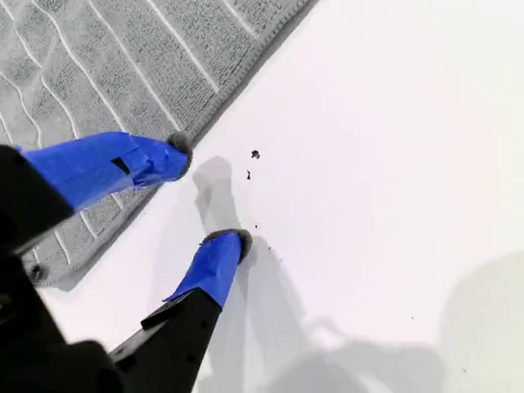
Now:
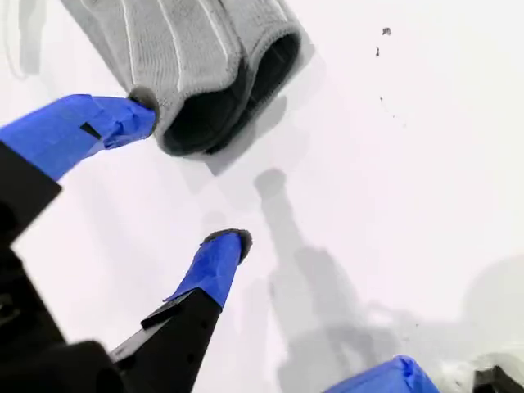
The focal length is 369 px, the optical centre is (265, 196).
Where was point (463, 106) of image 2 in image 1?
[349, 230]
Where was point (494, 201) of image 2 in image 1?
[388, 341]
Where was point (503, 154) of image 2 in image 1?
[392, 287]
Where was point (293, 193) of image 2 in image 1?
hidden
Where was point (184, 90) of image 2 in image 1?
moved
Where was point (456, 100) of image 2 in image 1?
[342, 223]
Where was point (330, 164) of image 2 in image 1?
hidden
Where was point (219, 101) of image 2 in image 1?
moved
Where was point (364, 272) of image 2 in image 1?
out of view
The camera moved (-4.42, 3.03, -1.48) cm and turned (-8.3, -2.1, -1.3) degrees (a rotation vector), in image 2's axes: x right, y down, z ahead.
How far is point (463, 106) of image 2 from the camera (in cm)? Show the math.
Same point in image 1: (349, 230)
Lens distortion: small
With the camera's turn undone = (349, 230) rotated by (8.3, 2.1, 1.3) degrees = (363, 179)
Shift in x = 363 - 463 = -100 px
Pixels from centre = 363 - 265 = 98 px
Depth = (focal length × move right - pixels from centre × move ahead) / shift = (369 × (-4.42) - 98 × (-1.48)) / (-100) = (-1630.98 - (-145.04)) / (-100) = -1485.94 / (-100) = 14.9 cm
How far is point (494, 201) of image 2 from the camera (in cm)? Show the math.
Same point in image 1: (388, 341)
Lens distortion: small
With the camera's turn undone = (388, 341) rotated by (8.3, 2.1, 1.3) degrees = (395, 286)
Shift in x = 395 - 494 = -99 px
Pixels from centre = 395 - 265 = 130 px
Depth = (focal length × move right - pixels from centre × move ahead) / shift = (369 × (-4.42) - 130 × (-1.48)) / (-99) = (-1630.98 - (-192.4)) / (-99) = -1438.58 / (-99) = 14.5 cm
